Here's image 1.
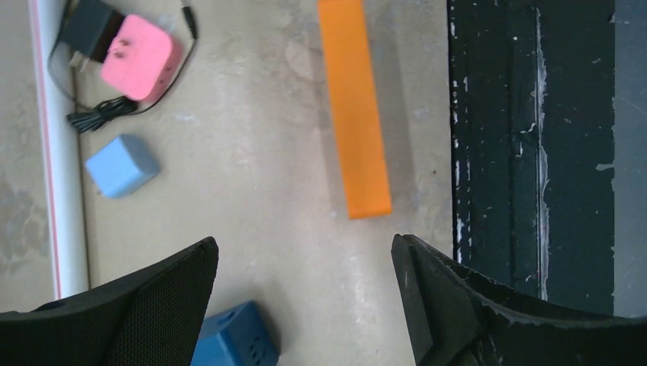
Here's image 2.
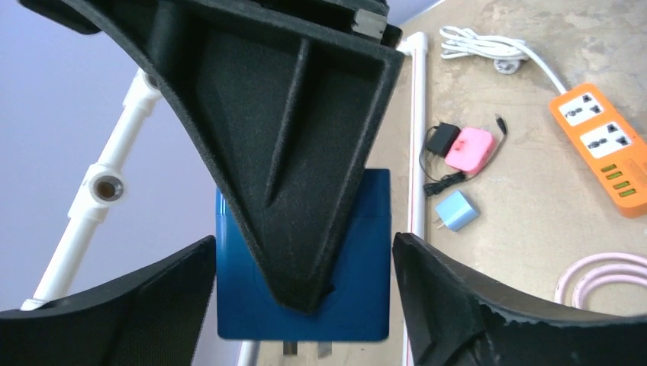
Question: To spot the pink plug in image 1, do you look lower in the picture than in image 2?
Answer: no

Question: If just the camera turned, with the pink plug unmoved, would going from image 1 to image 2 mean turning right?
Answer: no

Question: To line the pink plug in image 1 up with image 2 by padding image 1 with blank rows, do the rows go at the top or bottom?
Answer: top

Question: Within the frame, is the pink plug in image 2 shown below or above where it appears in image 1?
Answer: below

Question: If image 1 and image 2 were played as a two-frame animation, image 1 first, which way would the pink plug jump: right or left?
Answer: right

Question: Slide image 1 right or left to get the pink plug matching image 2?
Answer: right

